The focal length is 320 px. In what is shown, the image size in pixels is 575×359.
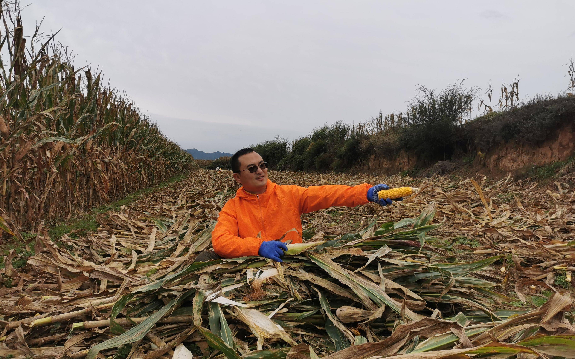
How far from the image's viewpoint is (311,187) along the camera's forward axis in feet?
8.39

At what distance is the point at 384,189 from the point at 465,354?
49.2 inches

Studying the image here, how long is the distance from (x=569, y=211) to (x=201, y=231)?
438 cm

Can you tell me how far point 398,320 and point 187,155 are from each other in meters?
27.1

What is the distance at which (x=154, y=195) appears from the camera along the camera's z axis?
7734 mm

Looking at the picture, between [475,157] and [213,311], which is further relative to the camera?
[475,157]

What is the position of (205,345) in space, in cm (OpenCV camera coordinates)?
(-37, 76, 146)

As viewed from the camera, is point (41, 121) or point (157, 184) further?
point (157, 184)

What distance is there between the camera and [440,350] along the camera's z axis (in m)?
1.14

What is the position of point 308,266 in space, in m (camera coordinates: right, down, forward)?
(0.13, 0.53, 1.95)

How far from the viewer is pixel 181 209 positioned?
490 centimetres

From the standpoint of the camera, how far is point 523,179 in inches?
322

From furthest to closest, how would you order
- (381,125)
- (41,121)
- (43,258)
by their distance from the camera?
(381,125) > (41,121) > (43,258)

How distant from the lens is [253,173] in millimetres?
2480

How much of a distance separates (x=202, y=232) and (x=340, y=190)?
1.38 m

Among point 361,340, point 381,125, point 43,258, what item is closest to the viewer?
point 361,340

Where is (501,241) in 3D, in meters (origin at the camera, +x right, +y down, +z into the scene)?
(2.00, 0.57, 2.98)

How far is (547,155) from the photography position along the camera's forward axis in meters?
8.44

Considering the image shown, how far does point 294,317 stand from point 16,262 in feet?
9.36

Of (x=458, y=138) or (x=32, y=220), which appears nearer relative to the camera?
(x=32, y=220)

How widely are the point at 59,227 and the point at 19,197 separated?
25.3 inches

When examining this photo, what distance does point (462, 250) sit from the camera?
2820 millimetres

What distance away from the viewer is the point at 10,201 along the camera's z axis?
12.4 ft
